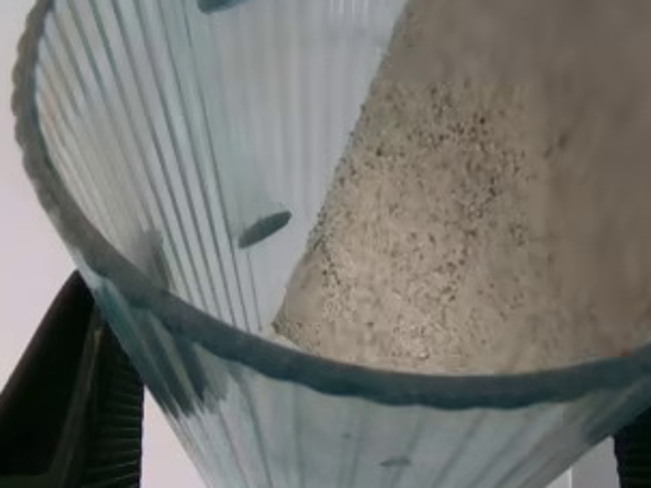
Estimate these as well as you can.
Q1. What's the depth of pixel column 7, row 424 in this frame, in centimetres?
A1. 8.1 cm

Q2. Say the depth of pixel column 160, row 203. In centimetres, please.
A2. 11.8 cm

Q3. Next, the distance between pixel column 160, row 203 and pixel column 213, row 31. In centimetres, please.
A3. 3.0 cm

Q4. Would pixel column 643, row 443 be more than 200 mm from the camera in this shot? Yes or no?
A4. no

